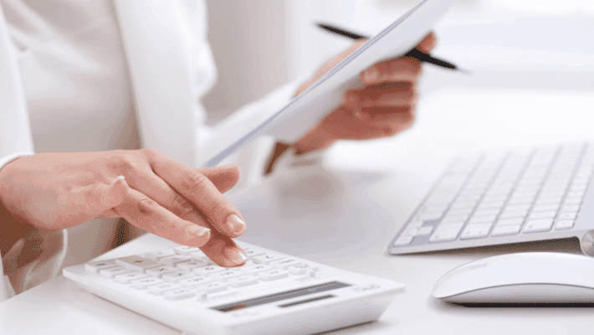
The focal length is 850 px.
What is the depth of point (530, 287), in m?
0.43
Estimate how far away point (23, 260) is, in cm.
57.5
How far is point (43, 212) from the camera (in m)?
0.53
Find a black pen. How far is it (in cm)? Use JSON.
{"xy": [410, 54], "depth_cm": 73.6}
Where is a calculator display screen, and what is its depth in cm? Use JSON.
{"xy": [284, 296], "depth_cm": 43.0}
